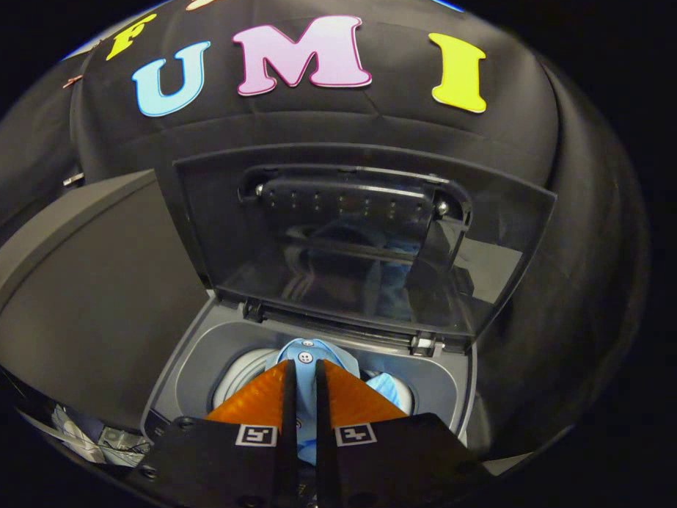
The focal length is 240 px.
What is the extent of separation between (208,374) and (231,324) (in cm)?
9.3

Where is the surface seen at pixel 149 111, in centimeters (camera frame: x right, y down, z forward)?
(-58.3, -55.7, 45.7)

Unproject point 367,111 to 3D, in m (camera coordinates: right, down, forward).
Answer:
(0.084, -0.394, 0.481)

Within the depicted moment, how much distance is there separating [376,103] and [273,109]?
0.259 metres

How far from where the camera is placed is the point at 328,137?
542mm

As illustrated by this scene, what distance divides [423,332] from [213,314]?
28.0 cm

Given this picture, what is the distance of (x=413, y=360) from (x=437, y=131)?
0.566 metres

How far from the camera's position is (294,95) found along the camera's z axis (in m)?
0.467

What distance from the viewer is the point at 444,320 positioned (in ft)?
0.851

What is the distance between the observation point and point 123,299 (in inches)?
7.86

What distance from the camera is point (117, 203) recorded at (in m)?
0.180

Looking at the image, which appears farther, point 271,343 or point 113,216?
point 271,343

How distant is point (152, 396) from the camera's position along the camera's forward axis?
16.6 cm

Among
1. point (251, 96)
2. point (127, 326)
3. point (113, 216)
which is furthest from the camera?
point (251, 96)

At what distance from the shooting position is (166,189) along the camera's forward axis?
68.1 centimetres

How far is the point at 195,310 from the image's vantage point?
343mm

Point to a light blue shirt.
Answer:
(306, 355)

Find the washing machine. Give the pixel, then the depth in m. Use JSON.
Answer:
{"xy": [184, 372], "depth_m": 0.215}

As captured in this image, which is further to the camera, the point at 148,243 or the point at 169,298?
the point at 169,298
